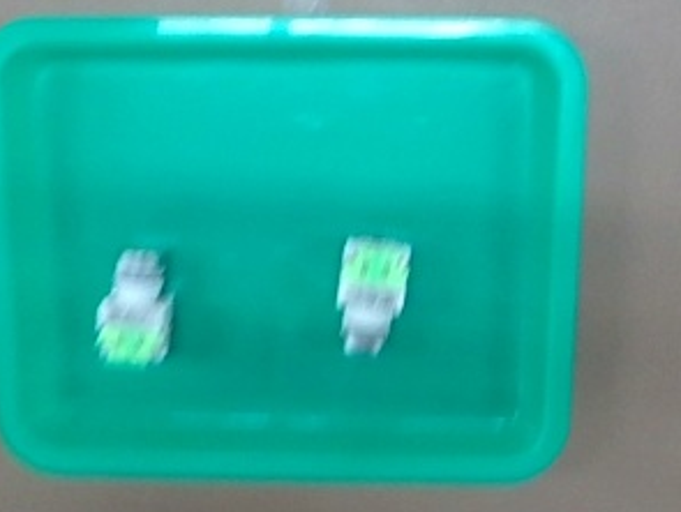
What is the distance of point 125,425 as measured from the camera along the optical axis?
1.807 feet

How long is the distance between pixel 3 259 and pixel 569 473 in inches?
14.14

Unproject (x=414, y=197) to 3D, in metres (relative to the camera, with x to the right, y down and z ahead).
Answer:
(0.043, -0.034, 0.519)

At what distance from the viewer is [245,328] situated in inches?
21.29

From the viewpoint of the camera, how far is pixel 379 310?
0.51 metres

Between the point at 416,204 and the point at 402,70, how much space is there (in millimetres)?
77

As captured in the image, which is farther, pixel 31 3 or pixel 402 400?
pixel 402 400

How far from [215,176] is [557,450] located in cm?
25.1

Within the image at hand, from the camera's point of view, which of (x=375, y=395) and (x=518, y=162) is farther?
(x=375, y=395)

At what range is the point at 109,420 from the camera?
55.4cm

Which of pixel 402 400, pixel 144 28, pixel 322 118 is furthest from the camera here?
pixel 402 400

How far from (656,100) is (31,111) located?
356mm

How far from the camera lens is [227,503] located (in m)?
0.57

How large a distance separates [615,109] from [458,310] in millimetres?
147

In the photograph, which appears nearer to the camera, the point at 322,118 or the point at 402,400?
the point at 322,118

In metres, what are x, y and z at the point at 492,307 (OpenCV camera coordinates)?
(0.090, 0.030, 0.533)

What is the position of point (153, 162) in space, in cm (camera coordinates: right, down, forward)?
(-10.9, -5.5, 51.9)

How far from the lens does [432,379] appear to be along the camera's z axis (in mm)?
545

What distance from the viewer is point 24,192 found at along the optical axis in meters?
0.51

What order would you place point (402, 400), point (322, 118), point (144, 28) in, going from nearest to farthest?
point (144, 28)
point (322, 118)
point (402, 400)

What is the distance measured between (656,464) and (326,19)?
0.33 metres

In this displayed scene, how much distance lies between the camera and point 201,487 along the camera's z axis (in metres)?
0.56

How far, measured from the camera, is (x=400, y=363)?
543 mm
